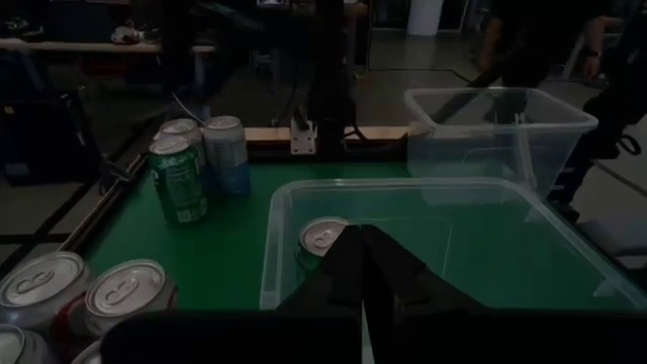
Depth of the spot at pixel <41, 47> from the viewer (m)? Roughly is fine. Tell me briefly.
Close to 2.1 m.
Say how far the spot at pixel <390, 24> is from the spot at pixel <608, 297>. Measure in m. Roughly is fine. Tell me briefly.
Approximately 5.7 m.
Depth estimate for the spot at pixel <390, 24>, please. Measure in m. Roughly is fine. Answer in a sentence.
I'd estimate 5.2 m.
